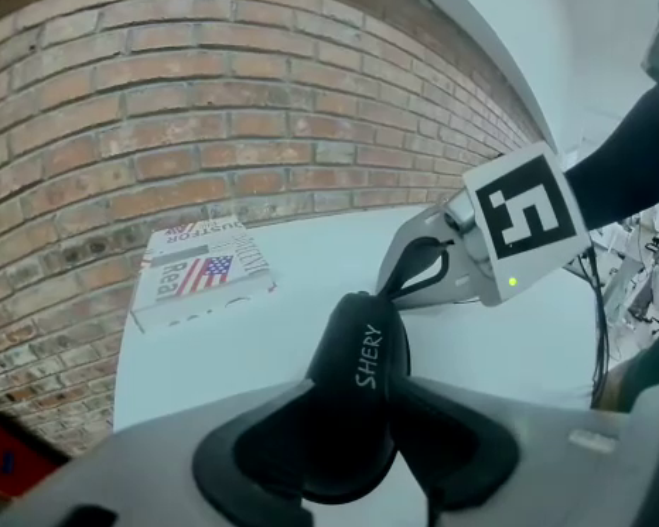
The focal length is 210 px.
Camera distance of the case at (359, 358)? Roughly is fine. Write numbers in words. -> five inches
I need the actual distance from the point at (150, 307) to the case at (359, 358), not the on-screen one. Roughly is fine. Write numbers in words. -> nine inches
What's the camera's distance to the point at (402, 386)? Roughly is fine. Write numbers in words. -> three inches
